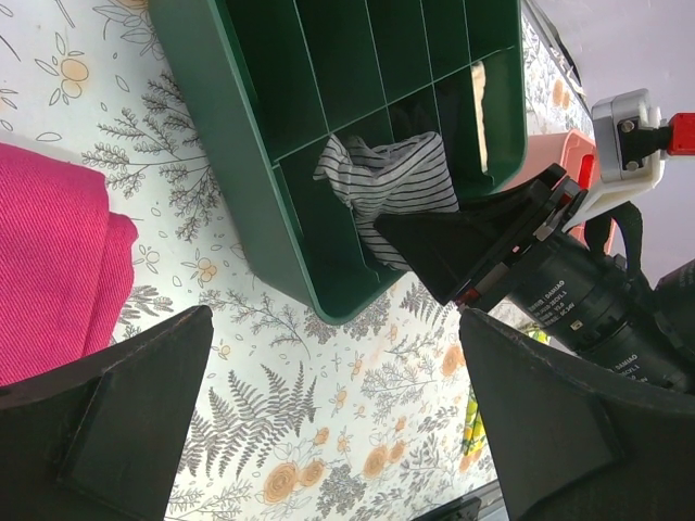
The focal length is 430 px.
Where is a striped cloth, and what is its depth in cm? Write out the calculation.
Location: (402, 178)
Edge pixels: (354, 215), (443, 146)
Apparent size = √((443 - 354)² + (215 - 146)²) = 113 px
Actual size ≈ 8.1 cm
Distance from the camera = focal length · actual size / apparent size = 430 · 8.1 / 113 = 30.8 cm
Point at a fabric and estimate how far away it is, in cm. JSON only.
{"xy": [66, 266], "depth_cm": 20.3}
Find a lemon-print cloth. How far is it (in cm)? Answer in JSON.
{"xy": [321, 422], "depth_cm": 42.2}
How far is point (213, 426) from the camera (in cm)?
33.3
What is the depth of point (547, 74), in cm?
63.0
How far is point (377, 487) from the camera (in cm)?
51.9
